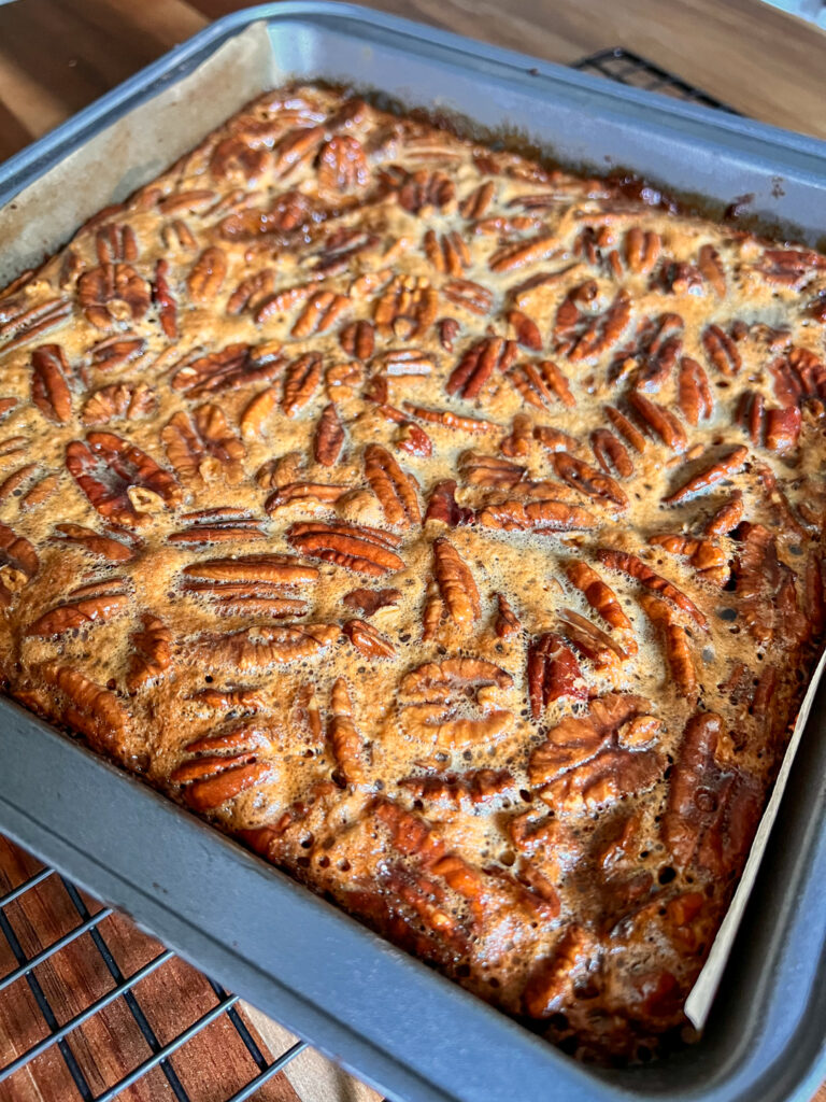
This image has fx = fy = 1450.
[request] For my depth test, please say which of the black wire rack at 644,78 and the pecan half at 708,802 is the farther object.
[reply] The black wire rack lies farther out.
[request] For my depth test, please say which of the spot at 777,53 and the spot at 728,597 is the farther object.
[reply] The spot at 777,53 lies farther out.
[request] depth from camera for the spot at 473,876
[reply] The spot at 473,876 sits about 263 millimeters away.
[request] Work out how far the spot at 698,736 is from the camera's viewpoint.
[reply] Somewhere near 276 millimeters.
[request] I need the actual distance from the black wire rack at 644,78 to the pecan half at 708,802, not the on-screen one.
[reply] 225 millimeters
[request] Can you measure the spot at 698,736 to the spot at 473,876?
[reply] Just about 51 millimeters.
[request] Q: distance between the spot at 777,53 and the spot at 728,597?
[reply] Just about 191 millimeters.
